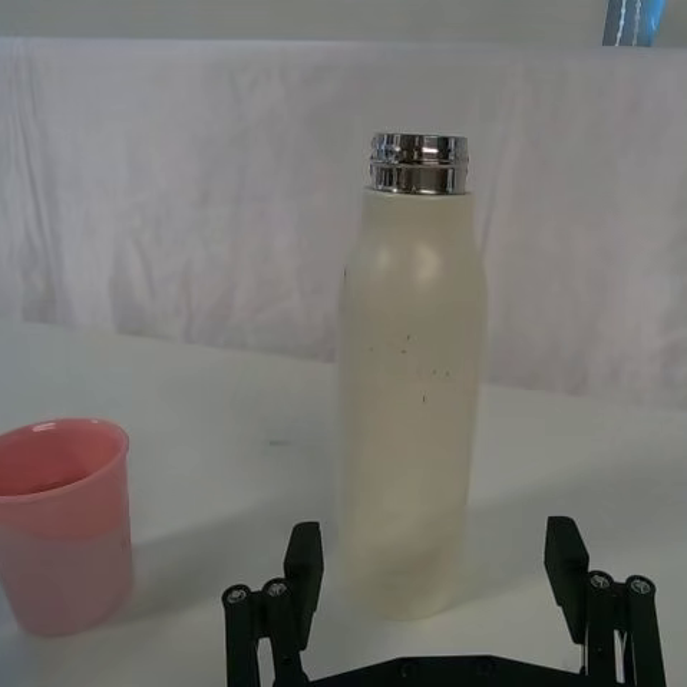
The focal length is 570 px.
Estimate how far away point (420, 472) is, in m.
0.234
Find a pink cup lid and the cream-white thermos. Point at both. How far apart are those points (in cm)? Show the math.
Pink cup lid: at (49, 521), depth ≈ 23.3 cm
Cream-white thermos: at (410, 389), depth ≈ 22.4 cm
Difference across the image ≈ 16.1 cm
Depth difference = 23.3 − 22.4 = 0.9 cm
Total distance = √(difference across the image² + depth difference²) = √(16.1² + 0.9²) = 16.1 cm
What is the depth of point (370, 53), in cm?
53.6
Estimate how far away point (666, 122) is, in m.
0.499
